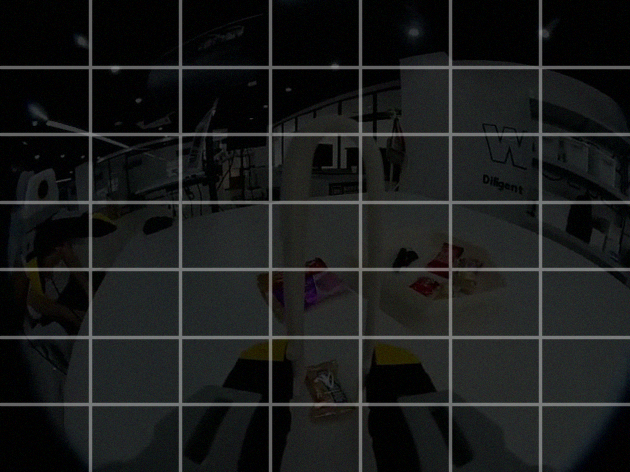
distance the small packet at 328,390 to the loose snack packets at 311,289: 4.1 inches
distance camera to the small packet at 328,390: 4.3 inches
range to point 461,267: 8.8 inches
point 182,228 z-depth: 16.9 inches
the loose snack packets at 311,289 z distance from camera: 7.9 inches
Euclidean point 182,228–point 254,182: 177.3 inches
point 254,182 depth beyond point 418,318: 169.4 inches
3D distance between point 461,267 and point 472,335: 3.9 inches
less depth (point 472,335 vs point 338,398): point 338,398
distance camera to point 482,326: 6.1 inches
